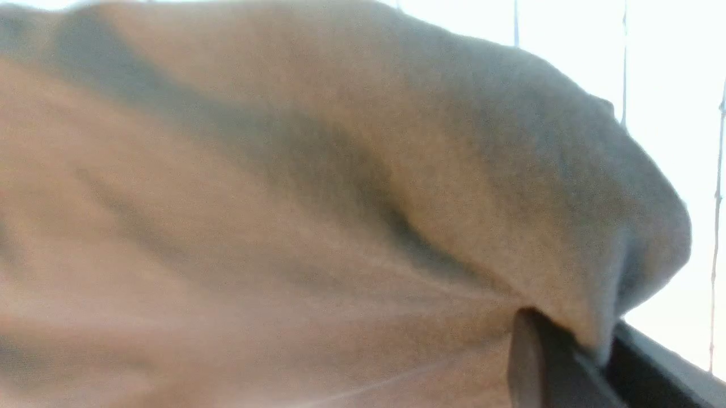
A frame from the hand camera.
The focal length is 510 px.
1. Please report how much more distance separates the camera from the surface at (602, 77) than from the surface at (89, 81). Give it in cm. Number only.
8.3
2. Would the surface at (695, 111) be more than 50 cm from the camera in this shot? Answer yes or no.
No
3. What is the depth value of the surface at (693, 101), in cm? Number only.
23.0
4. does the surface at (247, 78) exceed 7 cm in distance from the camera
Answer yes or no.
Yes
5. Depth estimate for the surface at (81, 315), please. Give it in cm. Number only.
15.1
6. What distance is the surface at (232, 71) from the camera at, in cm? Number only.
13.8
